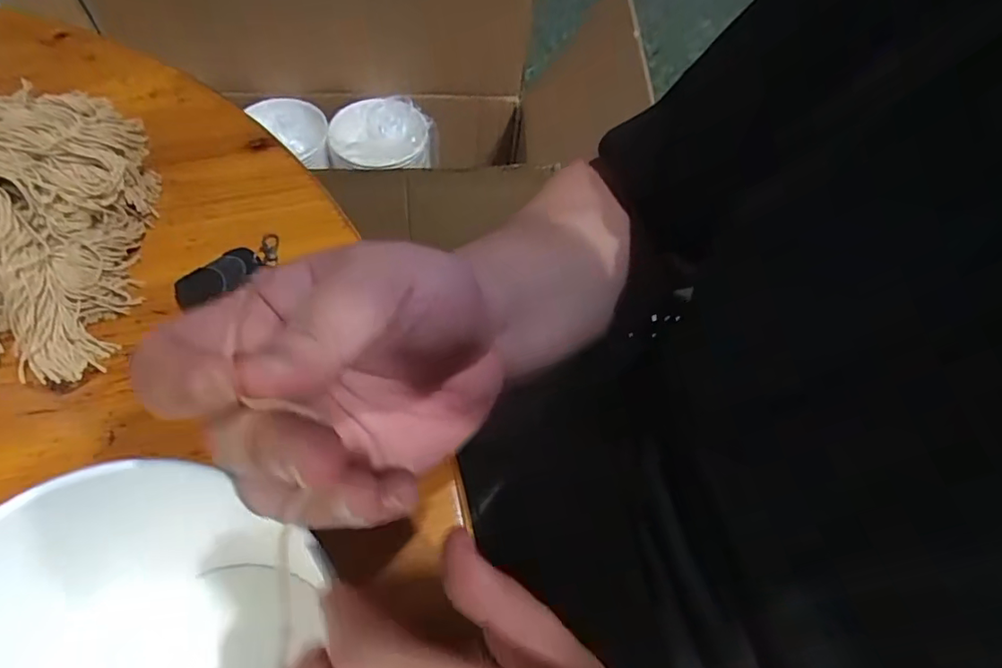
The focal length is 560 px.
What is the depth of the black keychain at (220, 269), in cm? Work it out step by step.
Opposite edges: (175, 301), (278, 244)
True size: about 8.6 cm
Size in pixels = sqrt((278 - 175)^2 + (301 - 244)^2) = 118 px
Depth = focal length * true size / size in pixels = 560 * 8.6 / 118 = 40.8 cm
